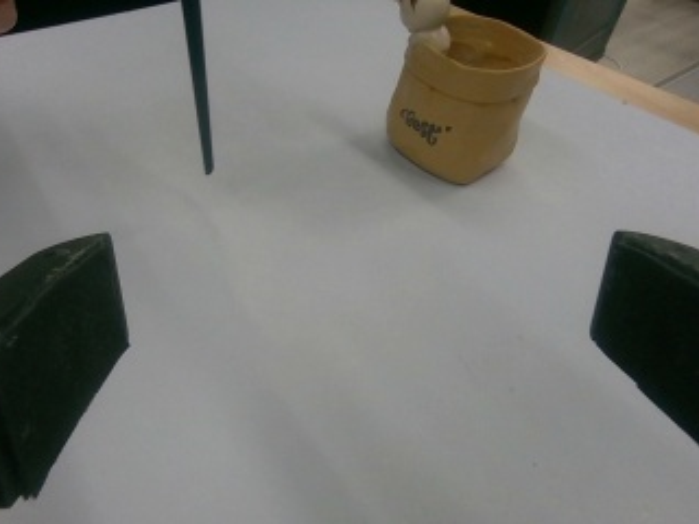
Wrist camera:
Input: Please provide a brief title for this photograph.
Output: Tan Pot on a Pale Tabletop
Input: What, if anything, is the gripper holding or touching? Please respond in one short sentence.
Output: The gripper does not appear to be holding or touching anything.
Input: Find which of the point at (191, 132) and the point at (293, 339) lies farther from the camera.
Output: Measured from the camera, the farther of the point at (191, 132) and the point at (293, 339) is the point at (191, 132).
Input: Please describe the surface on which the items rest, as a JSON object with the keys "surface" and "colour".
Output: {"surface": "tabletop", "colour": "pale grey"}
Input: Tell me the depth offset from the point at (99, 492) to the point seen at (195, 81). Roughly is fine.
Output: The point seen at (195, 81) is farther from the camera than the point at (99, 492) by 2 inches.
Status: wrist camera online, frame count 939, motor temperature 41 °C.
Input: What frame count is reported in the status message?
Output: 939
